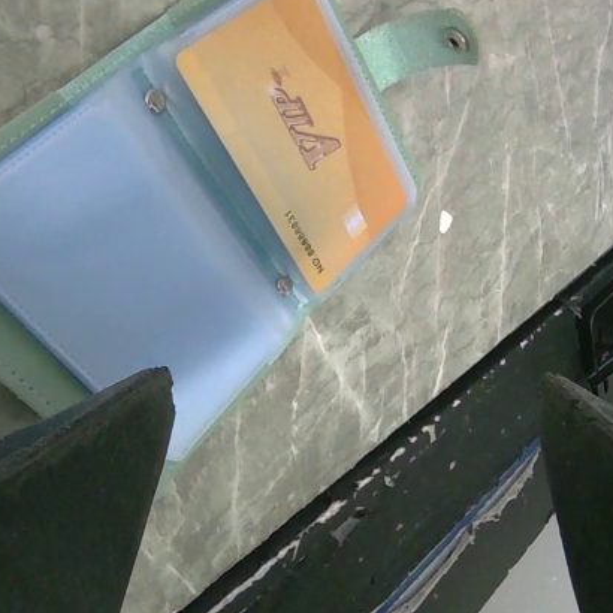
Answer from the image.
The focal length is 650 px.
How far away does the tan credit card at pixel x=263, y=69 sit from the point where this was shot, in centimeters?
In camera coordinates, the tan credit card at pixel x=263, y=69 has a depth of 19.3 cm.

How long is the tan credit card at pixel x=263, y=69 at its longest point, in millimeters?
Judging from the image, the tan credit card at pixel x=263, y=69 is about 85 mm long.

